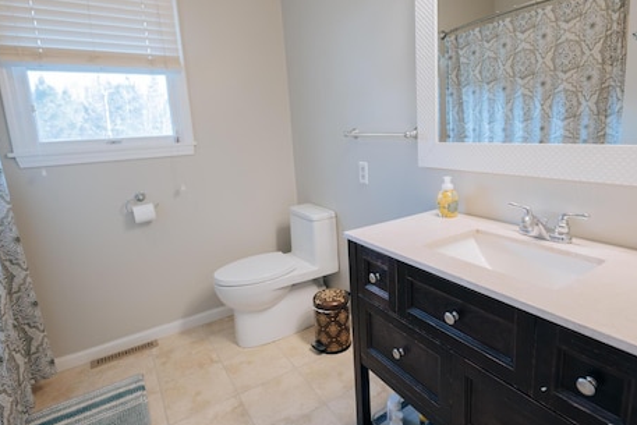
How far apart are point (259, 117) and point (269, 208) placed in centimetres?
64

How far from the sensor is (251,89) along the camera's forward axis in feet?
7.95

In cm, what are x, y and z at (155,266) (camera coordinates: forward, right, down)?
(236, -100, 33)

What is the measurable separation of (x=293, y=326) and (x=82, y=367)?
1198 mm

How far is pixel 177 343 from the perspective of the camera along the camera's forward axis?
2.37m

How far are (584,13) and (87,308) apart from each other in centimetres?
268

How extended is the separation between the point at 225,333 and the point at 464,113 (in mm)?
1962

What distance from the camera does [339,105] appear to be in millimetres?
2038

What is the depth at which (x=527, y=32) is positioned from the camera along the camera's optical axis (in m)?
1.10

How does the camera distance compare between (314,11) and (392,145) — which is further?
(314,11)

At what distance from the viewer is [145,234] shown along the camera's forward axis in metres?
2.30

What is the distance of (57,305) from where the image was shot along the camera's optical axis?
2153 mm

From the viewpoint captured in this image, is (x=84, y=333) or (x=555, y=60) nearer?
(x=555, y=60)

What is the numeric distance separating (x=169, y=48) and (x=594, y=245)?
229 cm

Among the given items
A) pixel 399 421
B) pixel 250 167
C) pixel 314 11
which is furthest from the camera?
pixel 250 167

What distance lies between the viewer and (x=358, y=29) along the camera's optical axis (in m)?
1.77

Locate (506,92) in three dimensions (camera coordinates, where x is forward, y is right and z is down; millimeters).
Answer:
(1203, 667, -424)

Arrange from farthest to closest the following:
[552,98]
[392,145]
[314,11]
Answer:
1. [314,11]
2. [392,145]
3. [552,98]

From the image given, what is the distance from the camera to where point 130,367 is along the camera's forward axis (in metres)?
2.18

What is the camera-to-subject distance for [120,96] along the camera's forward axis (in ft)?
6.95

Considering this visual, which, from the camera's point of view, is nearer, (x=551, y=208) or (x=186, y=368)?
(x=551, y=208)

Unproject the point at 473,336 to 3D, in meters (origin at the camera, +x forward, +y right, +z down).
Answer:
(0.87, 0.38, 0.30)

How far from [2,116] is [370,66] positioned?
182cm
